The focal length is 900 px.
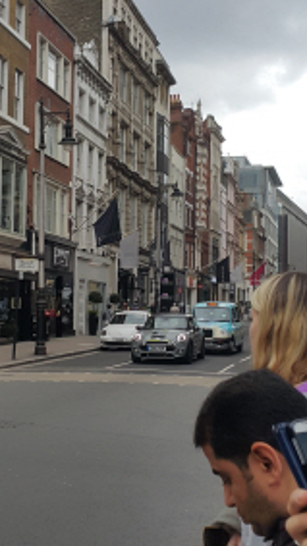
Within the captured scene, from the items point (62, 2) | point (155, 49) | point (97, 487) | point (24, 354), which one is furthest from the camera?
point (155, 49)

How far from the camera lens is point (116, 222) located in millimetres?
43209

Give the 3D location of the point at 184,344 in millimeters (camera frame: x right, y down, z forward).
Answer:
(936, 2187, 27764)

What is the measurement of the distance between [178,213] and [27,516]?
2802 inches

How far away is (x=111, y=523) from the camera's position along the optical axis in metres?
7.07

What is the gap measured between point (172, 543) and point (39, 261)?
78.5ft

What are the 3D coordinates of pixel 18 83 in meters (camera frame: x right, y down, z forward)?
(-5.80, -8.12, 38.28)

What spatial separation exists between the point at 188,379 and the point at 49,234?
878 inches

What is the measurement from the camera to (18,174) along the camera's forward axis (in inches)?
1505

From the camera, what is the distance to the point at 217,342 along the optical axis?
3405cm

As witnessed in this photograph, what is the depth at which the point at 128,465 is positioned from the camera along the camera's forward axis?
969 cm

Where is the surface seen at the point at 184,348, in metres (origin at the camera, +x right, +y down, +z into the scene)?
(0.93, 2.30, 27.70)

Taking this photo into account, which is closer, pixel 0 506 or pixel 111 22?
pixel 0 506

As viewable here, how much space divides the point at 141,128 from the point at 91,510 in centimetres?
5786

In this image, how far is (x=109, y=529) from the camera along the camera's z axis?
6.88 meters

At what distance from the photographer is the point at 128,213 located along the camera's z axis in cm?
6046

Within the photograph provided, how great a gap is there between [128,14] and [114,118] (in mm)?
8000

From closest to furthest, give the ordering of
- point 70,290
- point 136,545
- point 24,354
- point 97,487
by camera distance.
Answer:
point 136,545 < point 97,487 < point 24,354 < point 70,290

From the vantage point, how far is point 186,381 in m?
21.0

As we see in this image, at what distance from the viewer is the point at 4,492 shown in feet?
26.3

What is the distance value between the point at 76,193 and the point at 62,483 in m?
39.5

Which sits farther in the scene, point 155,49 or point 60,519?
point 155,49

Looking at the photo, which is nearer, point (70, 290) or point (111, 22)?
point (70, 290)
